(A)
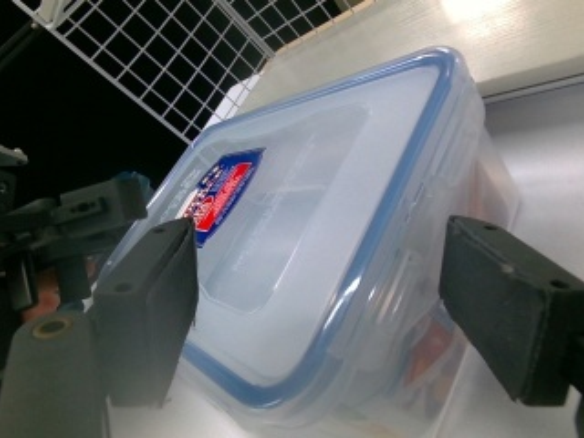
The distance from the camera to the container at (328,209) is 0.12 metres.
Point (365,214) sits 0.10 metres from the camera.
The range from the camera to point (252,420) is 0.09 metres.
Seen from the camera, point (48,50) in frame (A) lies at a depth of 1.11 metres.
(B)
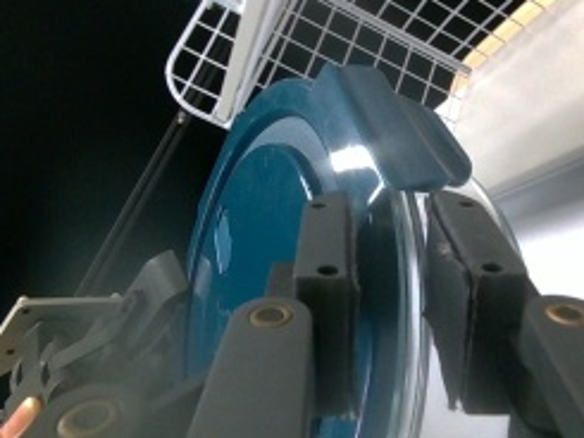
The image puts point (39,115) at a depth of 1.32 metres.
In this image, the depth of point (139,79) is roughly 1.39 metres.
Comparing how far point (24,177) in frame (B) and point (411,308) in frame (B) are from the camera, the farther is point (24,177) in frame (B).
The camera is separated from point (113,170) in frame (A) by 1.19 metres.
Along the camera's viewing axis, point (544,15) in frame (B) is 0.36 metres out.
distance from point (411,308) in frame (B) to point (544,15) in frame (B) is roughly 0.35 metres
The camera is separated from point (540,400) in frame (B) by 0.06 metres.
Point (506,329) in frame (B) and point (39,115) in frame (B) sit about 1.42 metres from each other.
